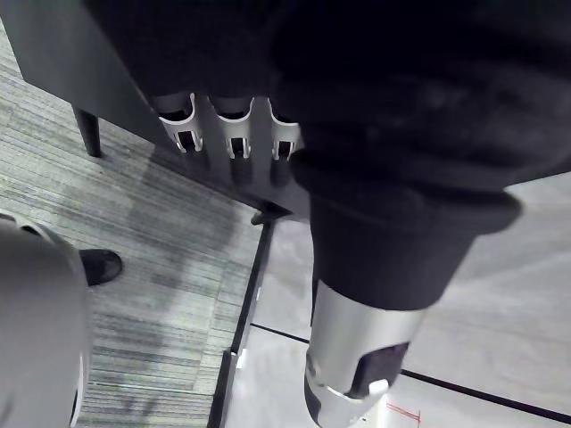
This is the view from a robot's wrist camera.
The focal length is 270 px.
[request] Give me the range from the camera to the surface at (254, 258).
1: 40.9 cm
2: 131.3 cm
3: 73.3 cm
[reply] 3
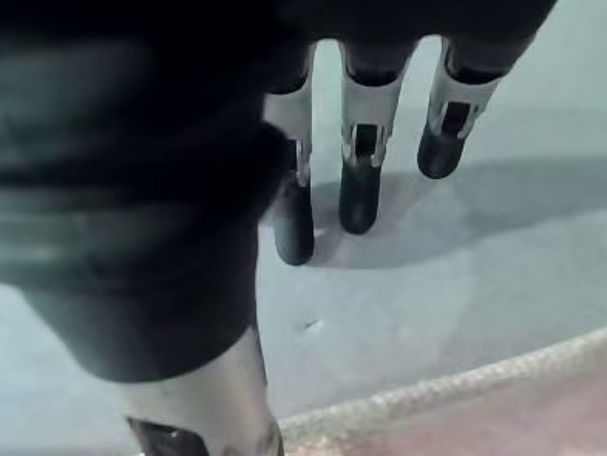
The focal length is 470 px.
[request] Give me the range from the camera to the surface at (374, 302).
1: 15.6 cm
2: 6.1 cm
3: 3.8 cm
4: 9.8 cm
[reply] 1
